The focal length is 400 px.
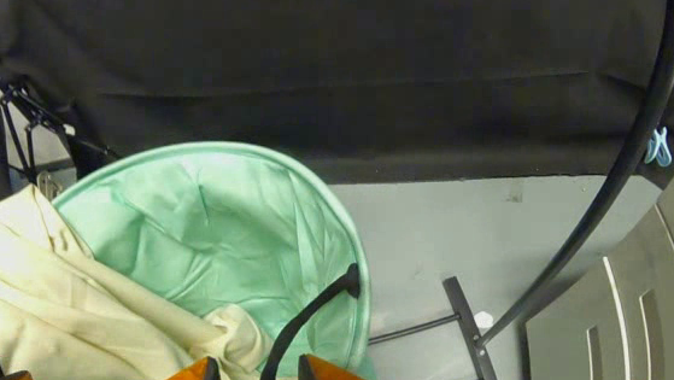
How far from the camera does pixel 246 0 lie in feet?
1.976

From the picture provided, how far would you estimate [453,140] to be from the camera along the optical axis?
95.1 cm

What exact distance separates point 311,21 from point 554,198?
0.847 m

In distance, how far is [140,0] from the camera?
1.850 feet

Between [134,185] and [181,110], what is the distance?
53.2 cm

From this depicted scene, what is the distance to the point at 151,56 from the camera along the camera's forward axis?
26.51 inches

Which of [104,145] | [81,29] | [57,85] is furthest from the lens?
[104,145]

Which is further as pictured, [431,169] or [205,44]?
[431,169]

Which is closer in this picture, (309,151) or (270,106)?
(270,106)

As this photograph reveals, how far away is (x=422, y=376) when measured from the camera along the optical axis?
0.683 m

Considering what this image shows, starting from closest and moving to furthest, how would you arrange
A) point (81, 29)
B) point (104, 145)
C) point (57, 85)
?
point (81, 29) → point (57, 85) → point (104, 145)

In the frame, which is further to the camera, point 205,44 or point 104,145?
point 104,145

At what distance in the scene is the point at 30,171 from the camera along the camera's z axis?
0.765 m

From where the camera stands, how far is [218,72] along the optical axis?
0.733 meters

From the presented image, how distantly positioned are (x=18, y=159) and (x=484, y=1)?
1154 millimetres

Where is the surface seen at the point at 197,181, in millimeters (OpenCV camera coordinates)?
(-134, -9, 353)

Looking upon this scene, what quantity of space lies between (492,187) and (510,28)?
1.666 ft

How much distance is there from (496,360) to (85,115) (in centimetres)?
112.9

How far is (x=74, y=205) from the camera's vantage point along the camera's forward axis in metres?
0.307

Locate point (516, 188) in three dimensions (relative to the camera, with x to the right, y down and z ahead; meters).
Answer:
(0.522, -0.002, 1.026)

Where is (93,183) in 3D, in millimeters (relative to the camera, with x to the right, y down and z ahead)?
(-235, -6, 321)

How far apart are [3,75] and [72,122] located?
0.235 m

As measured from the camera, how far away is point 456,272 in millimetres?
863
